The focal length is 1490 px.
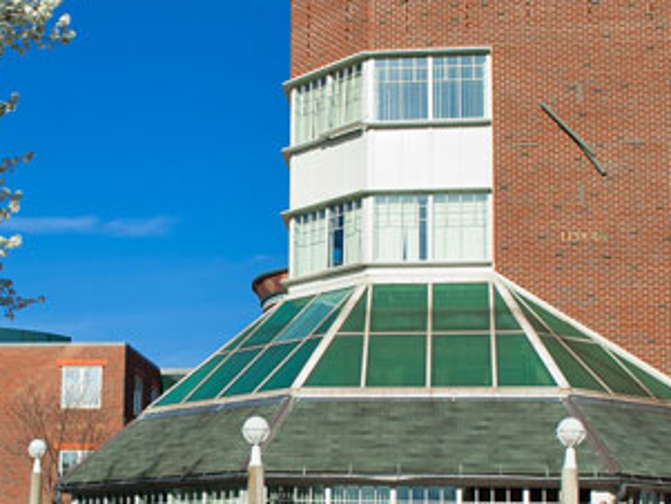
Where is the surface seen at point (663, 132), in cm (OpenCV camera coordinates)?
(649, -234, 3128)

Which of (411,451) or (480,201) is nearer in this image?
(411,451)

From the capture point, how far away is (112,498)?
28.7 m

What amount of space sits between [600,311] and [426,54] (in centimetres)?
635

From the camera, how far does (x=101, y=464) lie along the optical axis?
29.3 metres

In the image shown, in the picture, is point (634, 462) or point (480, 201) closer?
point (634, 462)

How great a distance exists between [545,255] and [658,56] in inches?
181

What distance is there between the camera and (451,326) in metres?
29.3

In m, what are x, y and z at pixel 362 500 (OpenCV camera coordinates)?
(0.45, 4.22, 25.29)

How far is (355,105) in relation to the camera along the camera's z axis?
106 ft

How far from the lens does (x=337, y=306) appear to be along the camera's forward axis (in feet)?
101

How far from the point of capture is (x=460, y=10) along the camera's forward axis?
32.0m

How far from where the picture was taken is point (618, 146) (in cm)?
3131

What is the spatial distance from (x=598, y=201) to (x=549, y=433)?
6.76 metres

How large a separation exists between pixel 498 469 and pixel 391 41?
10.8m

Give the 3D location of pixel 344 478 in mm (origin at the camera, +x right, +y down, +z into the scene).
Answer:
(144, 3817, 25138)

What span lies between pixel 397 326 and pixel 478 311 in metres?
1.58

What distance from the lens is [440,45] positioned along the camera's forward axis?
3184cm

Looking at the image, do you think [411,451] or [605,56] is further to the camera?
[605,56]

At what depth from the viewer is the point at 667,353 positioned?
30624 mm

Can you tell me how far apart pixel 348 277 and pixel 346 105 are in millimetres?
3686
